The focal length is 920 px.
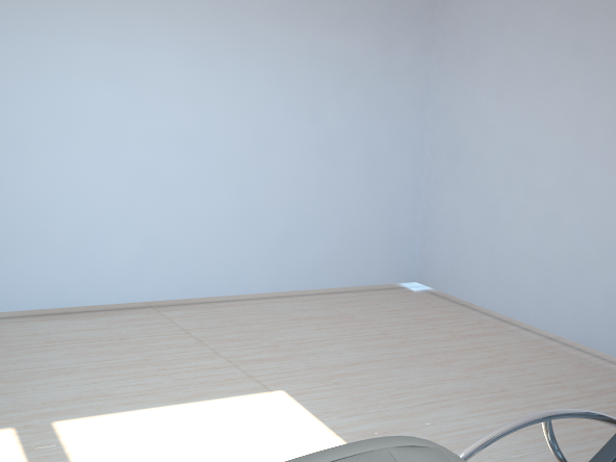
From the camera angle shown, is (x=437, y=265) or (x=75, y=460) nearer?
(x=75, y=460)

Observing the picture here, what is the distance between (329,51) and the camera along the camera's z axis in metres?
6.98

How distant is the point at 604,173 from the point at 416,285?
228 centimetres

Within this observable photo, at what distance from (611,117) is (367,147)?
209 cm

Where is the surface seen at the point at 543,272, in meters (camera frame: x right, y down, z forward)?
(1.66, 0.29, 6.41)

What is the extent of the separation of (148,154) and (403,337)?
215 centimetres

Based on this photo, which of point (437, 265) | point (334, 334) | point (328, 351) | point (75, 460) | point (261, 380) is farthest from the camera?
point (437, 265)

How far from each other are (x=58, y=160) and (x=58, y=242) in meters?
0.55

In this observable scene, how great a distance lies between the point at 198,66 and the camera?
6.51 metres

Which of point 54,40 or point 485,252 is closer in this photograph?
point 54,40

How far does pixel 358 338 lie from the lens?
6.12m

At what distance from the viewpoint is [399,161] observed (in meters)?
7.47

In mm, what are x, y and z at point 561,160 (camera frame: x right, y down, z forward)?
(1739, -482, 6224)

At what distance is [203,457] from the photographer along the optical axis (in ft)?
13.6

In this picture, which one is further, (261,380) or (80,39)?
(80,39)

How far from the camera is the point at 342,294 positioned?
24.1 ft

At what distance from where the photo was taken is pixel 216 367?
5.37 meters

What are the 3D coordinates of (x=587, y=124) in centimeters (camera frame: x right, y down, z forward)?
(185, -71, 600)

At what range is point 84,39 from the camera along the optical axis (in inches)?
240

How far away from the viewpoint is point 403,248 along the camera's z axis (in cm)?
764

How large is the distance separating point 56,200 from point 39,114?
57 centimetres

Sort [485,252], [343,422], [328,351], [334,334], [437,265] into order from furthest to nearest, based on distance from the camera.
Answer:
[437,265], [485,252], [334,334], [328,351], [343,422]

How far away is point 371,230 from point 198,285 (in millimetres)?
1524
